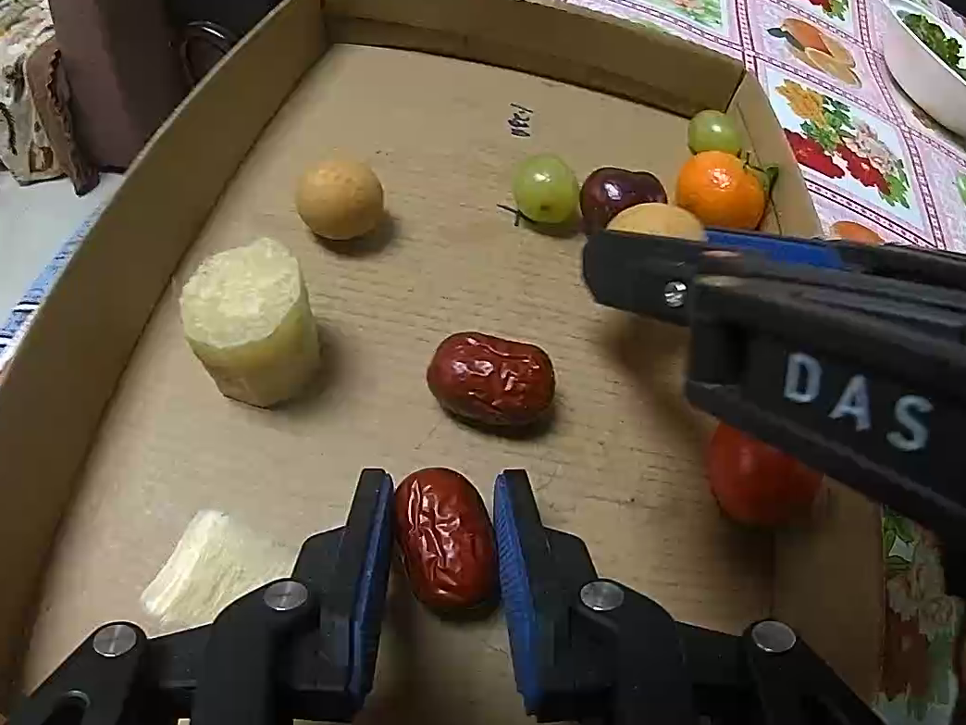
Operator: After mirroring the image left-to-right, which would appear higher, the tomato located at (760, 486) or the pale cut cylinder located at (246, 306)?
A: the pale cut cylinder
B: the tomato
Robot: A: the pale cut cylinder
Operator: Which direction, right or left from the camera's perspective, does the pale cut cylinder located at (246, 306) travel if someone pushes it directly away from the tomato located at (760, 486)?
A: left
B: right
Robot: A: left
Operator: Sweeping the gripper from the image's right edge toward its left edge, which object does it meet first, the wrinkled red date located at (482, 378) or the pale cut cylinder located at (246, 306)?
A: the pale cut cylinder
B: the wrinkled red date
Robot: B: the wrinkled red date
Operator: Camera's view: is rightward or leftward the way to push the wrinkled red date so it ends up touching the tomato located at (760, 486)?
A: leftward
B: rightward
Robot: B: rightward
Operator: If a gradient fades the image to black at its bottom edge, which of the tomato located at (760, 486) or the pale cut cylinder located at (246, 306) would be dimmed more?
A: the pale cut cylinder
B: the tomato
Robot: B: the tomato
Operator: If y grows downward from the top of the photo, does the wrinkled red date have a smaller y than the green grape located at (544, 185)?
A: yes
B: no
Robot: B: no
